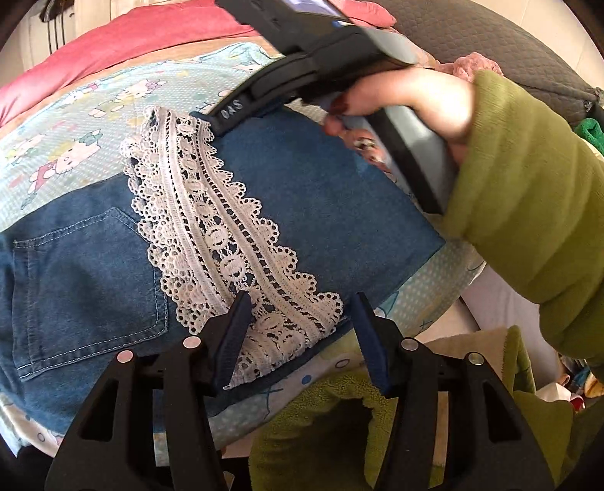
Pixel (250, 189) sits six inches from the camera.
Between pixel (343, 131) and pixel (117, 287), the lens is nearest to pixel (117, 287).
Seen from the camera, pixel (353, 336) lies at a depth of five inches.
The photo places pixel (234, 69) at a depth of twelve inches.
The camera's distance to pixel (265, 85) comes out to four inches.
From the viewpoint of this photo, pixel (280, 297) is five inches away.
